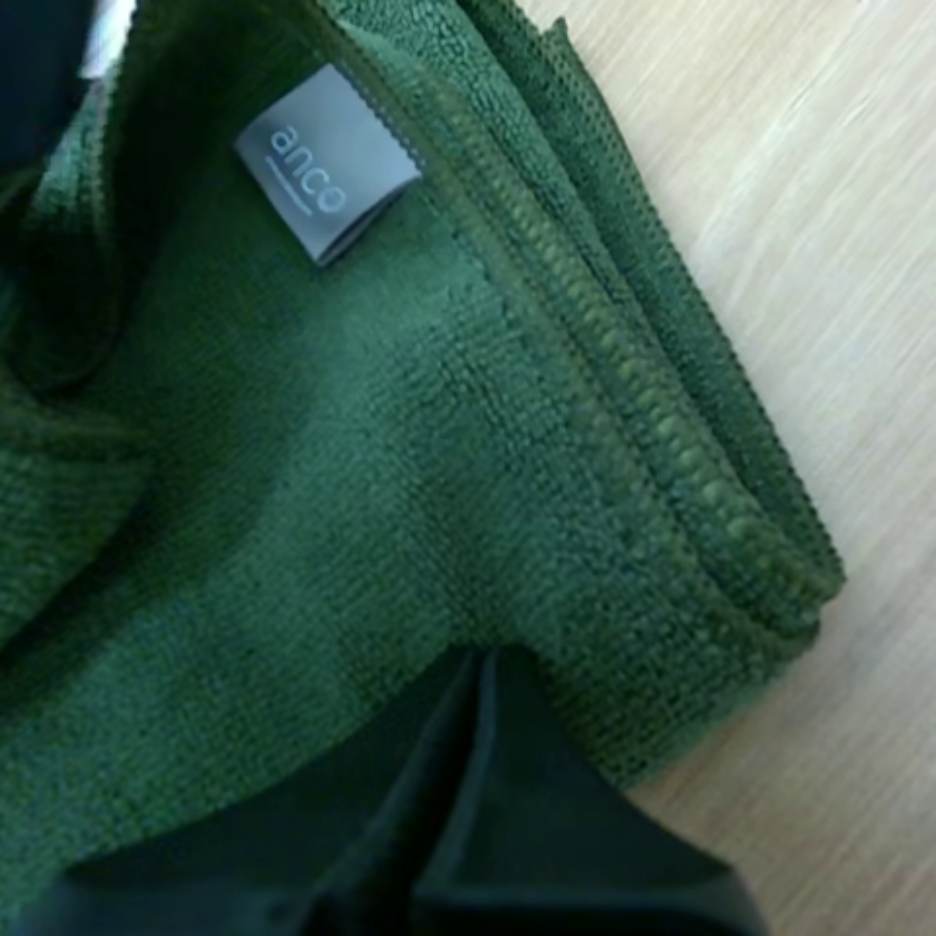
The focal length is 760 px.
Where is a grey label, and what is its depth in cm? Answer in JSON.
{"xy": [326, 164], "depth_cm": 13.2}
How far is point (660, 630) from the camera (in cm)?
10.0
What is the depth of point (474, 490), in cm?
11.3
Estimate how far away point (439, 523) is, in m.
0.115
